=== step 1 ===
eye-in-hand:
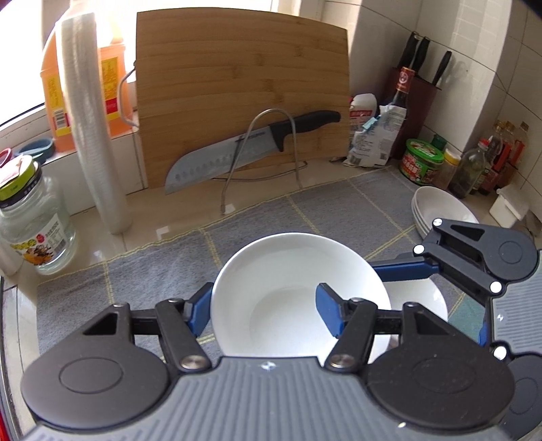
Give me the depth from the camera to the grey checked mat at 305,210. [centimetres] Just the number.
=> 40.2
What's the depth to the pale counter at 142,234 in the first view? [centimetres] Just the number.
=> 33.0
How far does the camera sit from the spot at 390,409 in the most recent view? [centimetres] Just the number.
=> 4.1
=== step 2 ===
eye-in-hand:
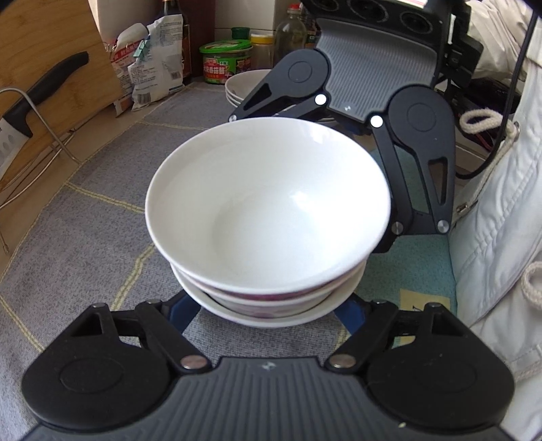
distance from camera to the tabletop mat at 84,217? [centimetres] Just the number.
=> 20.2
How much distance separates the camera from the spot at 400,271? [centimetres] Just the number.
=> 19.2
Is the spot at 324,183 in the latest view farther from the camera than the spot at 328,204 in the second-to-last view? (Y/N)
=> N
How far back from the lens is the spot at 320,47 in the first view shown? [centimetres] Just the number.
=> 33.6
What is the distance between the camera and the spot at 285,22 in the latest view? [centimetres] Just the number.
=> 40.0
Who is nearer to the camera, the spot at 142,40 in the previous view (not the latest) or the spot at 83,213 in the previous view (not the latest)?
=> spot at 142,40 in the previous view (not the latest)
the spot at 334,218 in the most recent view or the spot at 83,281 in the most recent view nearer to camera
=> spot at 334,218 in the most recent view
